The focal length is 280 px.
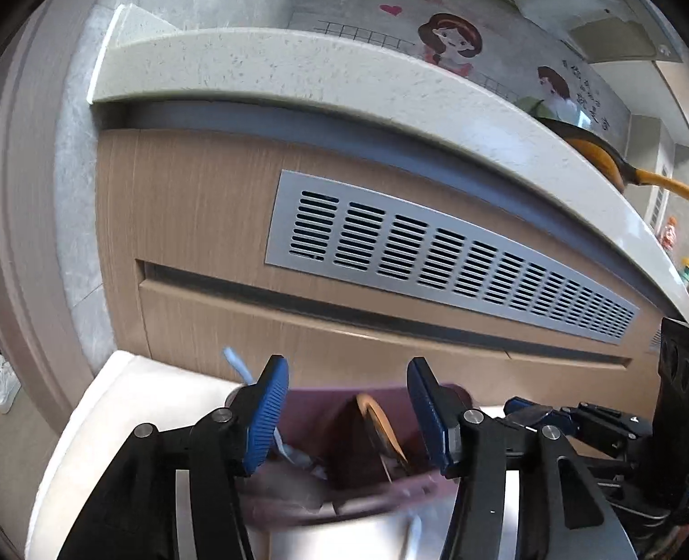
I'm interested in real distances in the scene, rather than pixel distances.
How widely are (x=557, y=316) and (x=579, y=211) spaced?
14.2cm

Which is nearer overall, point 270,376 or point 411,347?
point 270,376

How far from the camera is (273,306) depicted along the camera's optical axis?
0.264m

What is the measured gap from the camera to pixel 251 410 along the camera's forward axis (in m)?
0.079

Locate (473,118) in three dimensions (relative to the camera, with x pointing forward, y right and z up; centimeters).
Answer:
(15.9, 9.2, 11.7)

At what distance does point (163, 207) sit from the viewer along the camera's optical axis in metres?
0.205

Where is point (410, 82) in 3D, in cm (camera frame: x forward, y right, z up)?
(15.0, 4.4, 13.4)

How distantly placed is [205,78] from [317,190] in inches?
5.01

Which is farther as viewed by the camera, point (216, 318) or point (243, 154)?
point (216, 318)

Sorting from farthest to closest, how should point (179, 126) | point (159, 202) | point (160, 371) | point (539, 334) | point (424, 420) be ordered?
1. point (539, 334)
2. point (160, 371)
3. point (159, 202)
4. point (179, 126)
5. point (424, 420)

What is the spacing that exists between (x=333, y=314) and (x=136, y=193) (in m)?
0.228

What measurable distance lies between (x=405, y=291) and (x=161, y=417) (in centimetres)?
27.0

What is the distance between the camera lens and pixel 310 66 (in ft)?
0.472

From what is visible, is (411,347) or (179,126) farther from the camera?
(411,347)

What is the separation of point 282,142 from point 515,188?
0.669 ft

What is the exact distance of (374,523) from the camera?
173 mm

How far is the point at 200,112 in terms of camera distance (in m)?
0.174

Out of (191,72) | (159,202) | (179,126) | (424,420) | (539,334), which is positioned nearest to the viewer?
(424,420)

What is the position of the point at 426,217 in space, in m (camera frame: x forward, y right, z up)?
(0.218, 0.067, 0.051)

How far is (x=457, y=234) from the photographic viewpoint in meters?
0.224

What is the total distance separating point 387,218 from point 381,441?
0.165 metres

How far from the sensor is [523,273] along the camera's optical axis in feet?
0.797

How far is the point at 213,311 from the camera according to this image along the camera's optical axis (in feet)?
0.831
